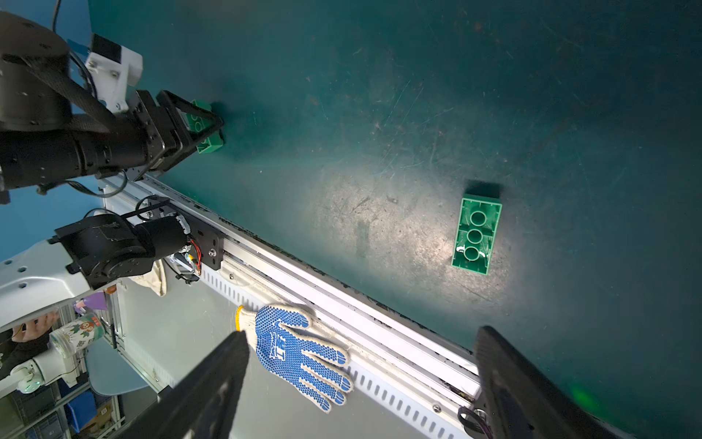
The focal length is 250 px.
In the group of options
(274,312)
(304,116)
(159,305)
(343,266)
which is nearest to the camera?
(304,116)

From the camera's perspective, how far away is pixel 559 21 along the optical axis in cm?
18.5

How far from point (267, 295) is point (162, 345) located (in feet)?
1.383

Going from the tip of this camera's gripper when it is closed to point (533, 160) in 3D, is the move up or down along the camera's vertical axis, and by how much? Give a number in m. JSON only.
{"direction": "up", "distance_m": 0.084}

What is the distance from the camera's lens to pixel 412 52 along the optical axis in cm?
23.2

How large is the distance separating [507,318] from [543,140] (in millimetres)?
162

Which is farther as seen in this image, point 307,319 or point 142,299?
point 142,299

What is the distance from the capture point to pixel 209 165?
0.388 metres

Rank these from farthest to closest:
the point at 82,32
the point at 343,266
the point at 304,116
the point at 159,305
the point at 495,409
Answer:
the point at 159,305 > the point at 82,32 > the point at 343,266 > the point at 304,116 > the point at 495,409

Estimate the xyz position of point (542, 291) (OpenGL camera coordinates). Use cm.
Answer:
(17.6, -7.7, -22.7)

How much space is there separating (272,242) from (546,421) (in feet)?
1.134

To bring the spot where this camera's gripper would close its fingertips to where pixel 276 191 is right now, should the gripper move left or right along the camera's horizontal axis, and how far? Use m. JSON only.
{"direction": "left", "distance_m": 0.104}

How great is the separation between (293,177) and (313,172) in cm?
3.3

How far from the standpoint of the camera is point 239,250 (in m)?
0.398

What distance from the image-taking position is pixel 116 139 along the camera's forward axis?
248 mm

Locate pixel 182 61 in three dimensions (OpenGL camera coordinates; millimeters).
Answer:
(-251, 196, -365)

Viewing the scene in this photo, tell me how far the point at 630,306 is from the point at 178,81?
1.918 ft

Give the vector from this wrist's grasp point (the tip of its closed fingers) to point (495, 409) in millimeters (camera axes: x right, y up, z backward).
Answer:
(48, -13, 13)

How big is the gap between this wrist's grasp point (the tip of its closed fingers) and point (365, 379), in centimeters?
30.2

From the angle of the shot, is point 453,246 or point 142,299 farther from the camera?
point 142,299

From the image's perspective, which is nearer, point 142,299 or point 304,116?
point 304,116

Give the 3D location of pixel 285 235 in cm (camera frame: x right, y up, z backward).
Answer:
(-9.4, -4.3, -35.1)

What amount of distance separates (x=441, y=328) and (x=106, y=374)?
138.5 cm

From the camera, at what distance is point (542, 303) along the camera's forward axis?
229 millimetres

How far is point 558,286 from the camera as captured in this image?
22.1cm

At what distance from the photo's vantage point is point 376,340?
0.318 m

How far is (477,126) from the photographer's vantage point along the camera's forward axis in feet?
0.728
